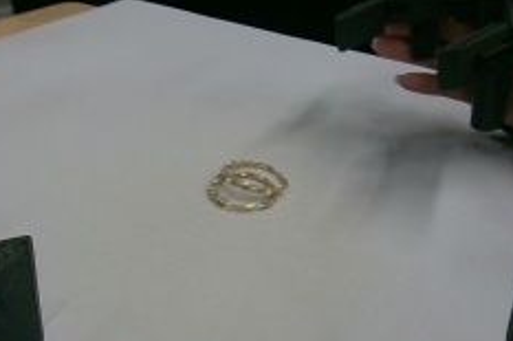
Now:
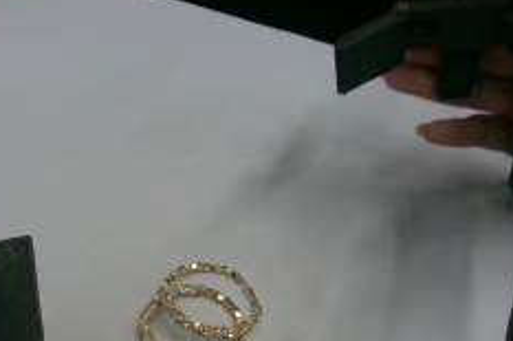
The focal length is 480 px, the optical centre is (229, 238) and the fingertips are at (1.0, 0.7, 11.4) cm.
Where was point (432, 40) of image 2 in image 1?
[404, 17]
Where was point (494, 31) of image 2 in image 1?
[443, 8]
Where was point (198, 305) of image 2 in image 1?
[245, 180]
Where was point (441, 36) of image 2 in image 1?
[410, 14]
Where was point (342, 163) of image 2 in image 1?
[349, 118]
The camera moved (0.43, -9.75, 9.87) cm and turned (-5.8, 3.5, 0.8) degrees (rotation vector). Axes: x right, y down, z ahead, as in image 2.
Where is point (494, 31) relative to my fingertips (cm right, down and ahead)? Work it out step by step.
Match in image 1: (443, 8)
Lens distortion: small
Corrected for the turn = (443, 8) rotated by (5.8, -3.5, -0.8) degrees = (416, -51)
Disparity in y = -51 - 31 = -82 px
Pixels from centre = -51 - 238 = -289 px
Depth = (focal length * move down - pixels from centre * move ahead) / disparity = (480 * (-9.75) - (-289) * 9.87) / (-82) = (-4680 - (-2852.43)) / (-82) = -1827.57 / (-82) = 22.3 cm
Right of the camera ≈ 12.5 cm
Down from the camera ≈ -9.7 cm
Offset = (right, down, depth) - fingertips = (12.5, -9.7, 22.3) - (1.0, 0.7, 11.4) = (11.5, -10.4, 10.9) cm
Would the fingertips close on that exact spot? no
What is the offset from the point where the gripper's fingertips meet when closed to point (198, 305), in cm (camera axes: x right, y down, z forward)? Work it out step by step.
Match in image 1: (245, 180)
Lens distortion: small
Corrected for the turn = (245, 180) rotated by (5.8, -3.5, -0.8) degrees = (214, 130)
Disparity in y = 130 - 305 = -175 px
Pixels from centre = 130 - 238 = -108 px
Depth = (focal length * move down - pixels from centre * move ahead) / disparity = (480 * (-9.75) - (-108) * 9.87) / (-175) = (-4680 - (-1065.96)) / (-175) = -3614.04 / (-175) = 20.7 cm
Right of the camera = (x - centre x) * depth / focal length = (198 - 229) * 20.7 / 480 = -1.3 cm
Down from the camera = (y - centre y) * depth / focal length = (305 - 238) * 20.7 / 480 = 2.9 cm
Offset = (right, down, depth) - fingertips = (-1.3, 2.9, 20.7) - (1.0, 0.7, 11.4) = (-2.3, 2.2, 9.3) cm
Would the fingertips close on that exact spot? no
